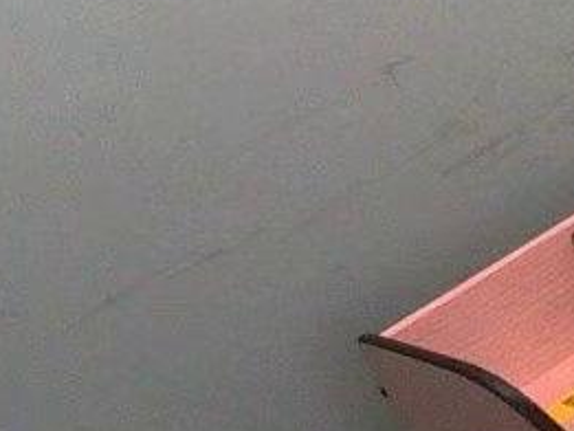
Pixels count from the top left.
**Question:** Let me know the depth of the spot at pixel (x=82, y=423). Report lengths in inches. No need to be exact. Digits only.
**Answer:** 17

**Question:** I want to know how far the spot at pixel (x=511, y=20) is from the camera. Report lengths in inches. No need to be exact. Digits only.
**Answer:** 19

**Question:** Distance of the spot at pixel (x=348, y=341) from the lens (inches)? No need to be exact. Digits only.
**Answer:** 18

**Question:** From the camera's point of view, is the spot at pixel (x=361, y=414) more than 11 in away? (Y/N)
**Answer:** Y.

